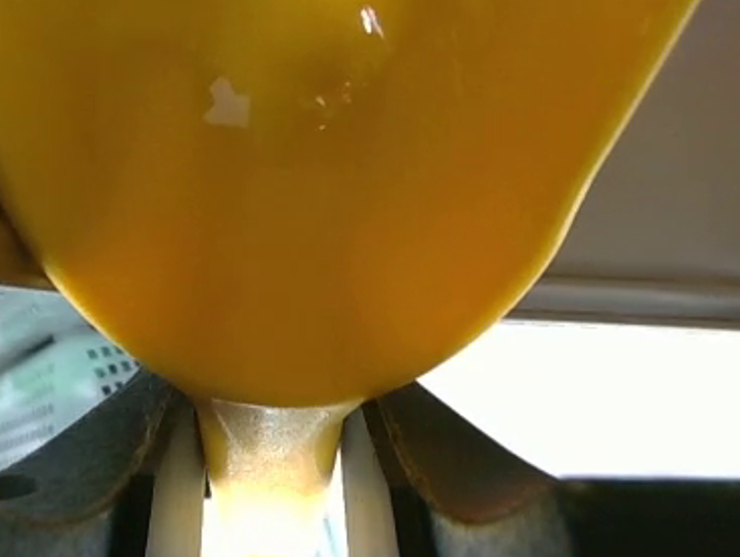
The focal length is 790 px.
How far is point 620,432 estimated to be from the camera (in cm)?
66.9

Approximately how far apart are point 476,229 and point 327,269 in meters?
0.02

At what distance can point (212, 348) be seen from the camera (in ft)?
0.32

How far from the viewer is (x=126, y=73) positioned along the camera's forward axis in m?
0.09

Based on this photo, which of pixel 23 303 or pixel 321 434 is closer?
pixel 321 434

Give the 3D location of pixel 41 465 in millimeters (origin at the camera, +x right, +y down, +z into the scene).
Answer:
(-33, 19, 78)

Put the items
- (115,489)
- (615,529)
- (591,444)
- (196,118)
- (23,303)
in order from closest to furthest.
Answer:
1. (615,529)
2. (115,489)
3. (196,118)
4. (23,303)
5. (591,444)

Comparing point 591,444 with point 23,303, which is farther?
point 591,444

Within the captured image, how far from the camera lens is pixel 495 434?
29.52 inches

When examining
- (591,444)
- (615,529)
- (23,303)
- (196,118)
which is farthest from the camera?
(591,444)

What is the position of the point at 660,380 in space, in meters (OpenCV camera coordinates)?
(0.222, 0.077, 0.642)

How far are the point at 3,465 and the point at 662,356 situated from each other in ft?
1.66

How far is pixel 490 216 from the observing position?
0.10 metres

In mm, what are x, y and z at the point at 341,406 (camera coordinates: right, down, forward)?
(-4, 16, 104)

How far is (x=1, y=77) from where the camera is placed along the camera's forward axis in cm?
7.9

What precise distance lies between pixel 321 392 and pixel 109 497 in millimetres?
38

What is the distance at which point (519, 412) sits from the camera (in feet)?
2.40

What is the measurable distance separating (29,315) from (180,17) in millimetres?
395

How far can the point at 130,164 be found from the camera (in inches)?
3.62

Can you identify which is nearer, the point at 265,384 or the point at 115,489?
the point at 115,489

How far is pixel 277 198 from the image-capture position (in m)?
0.10

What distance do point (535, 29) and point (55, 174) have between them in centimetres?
5.8
